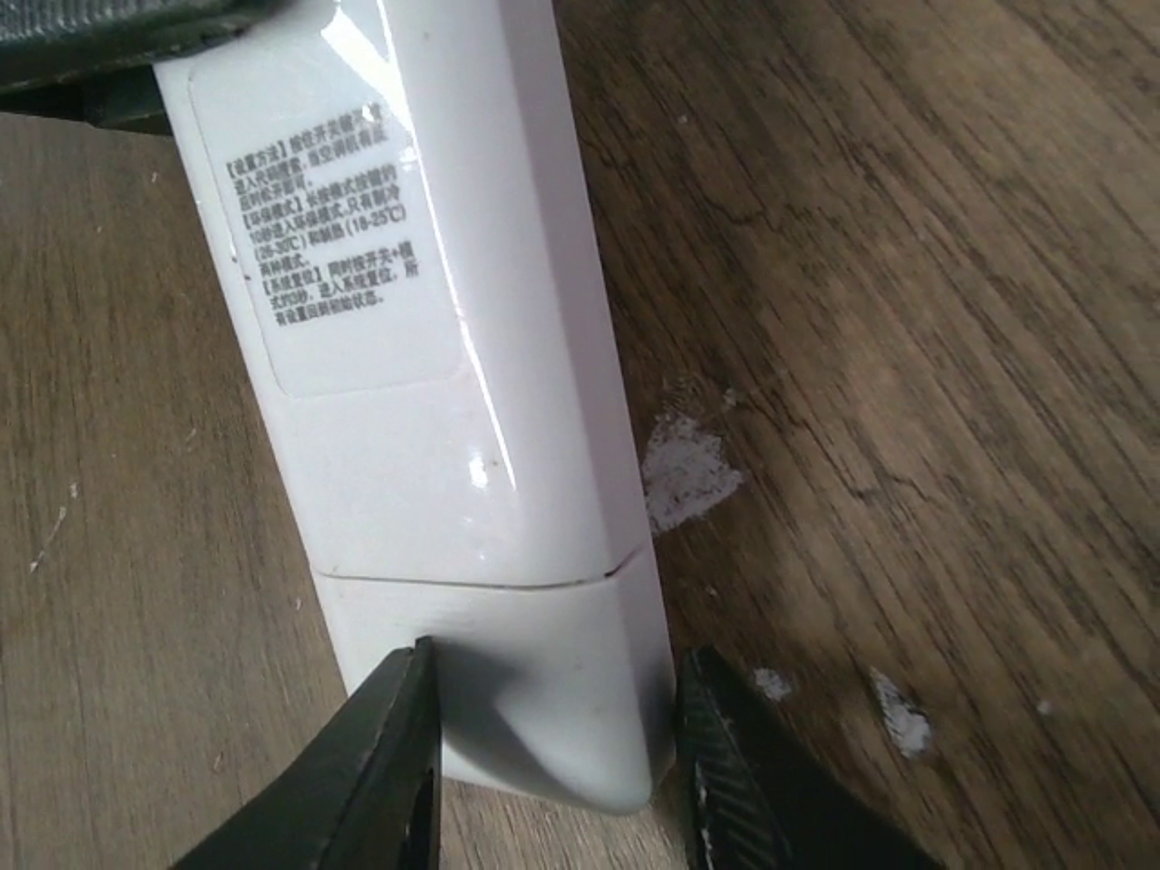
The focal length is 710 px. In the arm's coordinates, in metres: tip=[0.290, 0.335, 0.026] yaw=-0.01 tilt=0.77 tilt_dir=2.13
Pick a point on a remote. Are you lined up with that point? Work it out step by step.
Remote: pixel (408, 347)
Going straight down, the gripper lands at: (588, 690)
Error right in the picture ≈ -0.011 m
Error up in the picture ≈ 0.043 m
Picture right, in the arm's axes = (cos(yaw), sin(yaw)) = (cos(-0.01), sin(-0.01)) = (1.000, -0.010)
Picture up, in the arm's axes = (-sin(yaw), cos(yaw)) = (0.010, 1.000)
Move = error right × picture right + error up × picture up = -0.011 × (1.000, -0.010) + 0.043 × (0.010, 1.000) = (-0.011, 0.043) m
New position = tip + move = (0.290, 0.335) + (-0.011, 0.043) = (0.279, 0.378) m
Distance to move = √((-0.011)² + 0.043²) = 0.044 m
Lined up (within 0.02 m)? 0.044 ≥ 0.02, so no
